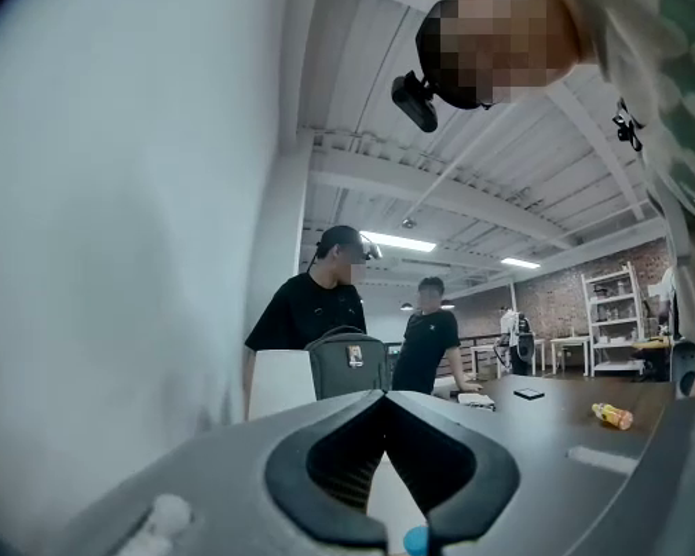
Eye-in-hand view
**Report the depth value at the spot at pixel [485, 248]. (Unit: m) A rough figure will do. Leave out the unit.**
3.9

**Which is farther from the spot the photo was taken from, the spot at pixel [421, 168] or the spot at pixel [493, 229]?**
spot at pixel [493, 229]

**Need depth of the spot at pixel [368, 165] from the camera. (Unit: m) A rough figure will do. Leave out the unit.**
2.0

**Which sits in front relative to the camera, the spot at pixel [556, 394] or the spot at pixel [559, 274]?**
spot at pixel [556, 394]

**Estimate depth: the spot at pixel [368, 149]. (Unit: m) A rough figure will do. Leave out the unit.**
2.0

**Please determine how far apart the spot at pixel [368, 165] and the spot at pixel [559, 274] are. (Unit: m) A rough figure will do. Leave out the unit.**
4.7

